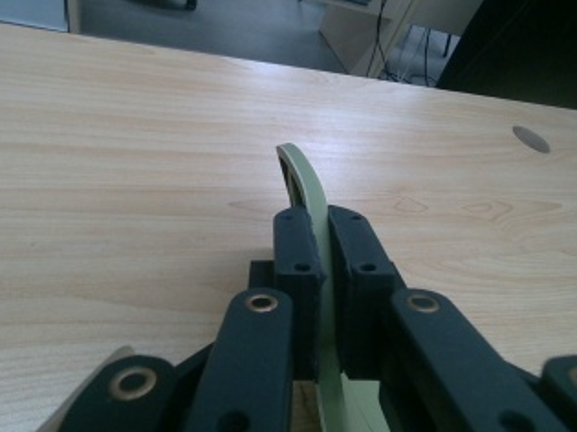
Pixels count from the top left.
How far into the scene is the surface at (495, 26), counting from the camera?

The surface at (495, 26) sits about 134.8 cm away.

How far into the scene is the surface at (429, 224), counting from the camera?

The surface at (429, 224) sits about 29.5 cm away.

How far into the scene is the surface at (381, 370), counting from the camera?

The surface at (381, 370) sits about 8.0 cm away.

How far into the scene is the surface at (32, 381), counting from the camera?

The surface at (32, 381) sits about 14.7 cm away.

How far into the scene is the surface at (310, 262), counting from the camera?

The surface at (310, 262) sits about 8.2 cm away.

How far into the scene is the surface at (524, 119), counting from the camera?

The surface at (524, 119) sits about 50.7 cm away.

